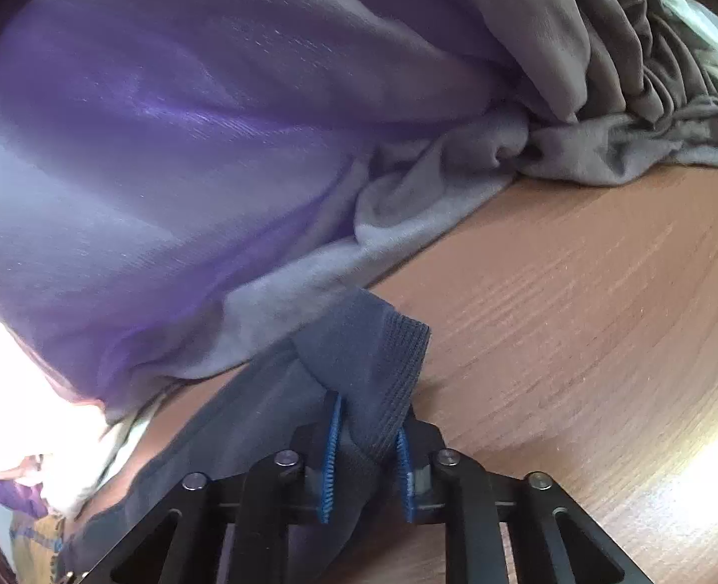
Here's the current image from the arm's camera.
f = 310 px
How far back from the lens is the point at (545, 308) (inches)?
The point at (545, 308) has a depth from the camera of 5.1 inches.
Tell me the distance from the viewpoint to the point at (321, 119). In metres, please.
From the lens, the point at (321, 119) is about 0.180 metres away.
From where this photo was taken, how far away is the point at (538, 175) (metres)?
The point at (538, 175) lies at roughly 0.181 metres from the camera.
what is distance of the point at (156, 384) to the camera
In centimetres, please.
The distance between the lens and the point at (156, 384) is 24.8 centimetres.
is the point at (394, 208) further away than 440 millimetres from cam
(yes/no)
No.
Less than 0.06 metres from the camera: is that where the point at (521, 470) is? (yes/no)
No.
